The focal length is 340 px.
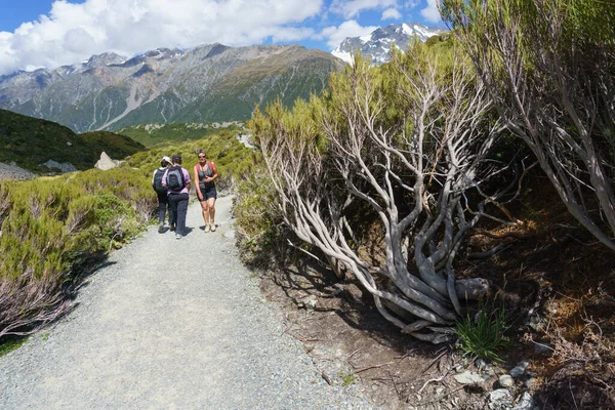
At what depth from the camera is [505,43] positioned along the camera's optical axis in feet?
10.1

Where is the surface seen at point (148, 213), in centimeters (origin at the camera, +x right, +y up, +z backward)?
(-550, -30, -1168)

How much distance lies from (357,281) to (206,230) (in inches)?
216

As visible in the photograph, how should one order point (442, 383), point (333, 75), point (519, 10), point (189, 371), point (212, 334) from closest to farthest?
point (519, 10)
point (442, 383)
point (189, 371)
point (212, 334)
point (333, 75)

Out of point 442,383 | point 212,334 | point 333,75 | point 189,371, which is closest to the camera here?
point 442,383

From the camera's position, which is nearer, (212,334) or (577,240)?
(577,240)

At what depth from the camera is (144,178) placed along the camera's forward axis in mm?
14844

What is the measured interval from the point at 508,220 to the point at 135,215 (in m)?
10.6

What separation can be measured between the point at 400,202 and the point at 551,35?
4.61 m

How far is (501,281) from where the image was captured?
4.44m

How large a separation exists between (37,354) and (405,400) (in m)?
4.92

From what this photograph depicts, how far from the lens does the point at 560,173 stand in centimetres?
298

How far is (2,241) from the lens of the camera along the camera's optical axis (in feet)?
16.6

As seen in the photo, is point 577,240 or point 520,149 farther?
point 520,149

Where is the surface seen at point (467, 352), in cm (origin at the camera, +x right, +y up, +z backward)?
(177, -162, -372)

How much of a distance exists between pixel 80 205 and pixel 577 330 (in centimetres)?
863

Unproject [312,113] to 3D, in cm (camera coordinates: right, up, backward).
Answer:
(10, 189, -698)

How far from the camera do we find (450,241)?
4.73 meters

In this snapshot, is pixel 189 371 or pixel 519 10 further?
pixel 189 371

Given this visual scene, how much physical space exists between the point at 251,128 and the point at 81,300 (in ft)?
14.8

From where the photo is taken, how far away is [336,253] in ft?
17.2

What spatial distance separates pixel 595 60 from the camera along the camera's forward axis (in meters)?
3.10

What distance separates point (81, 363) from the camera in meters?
4.48
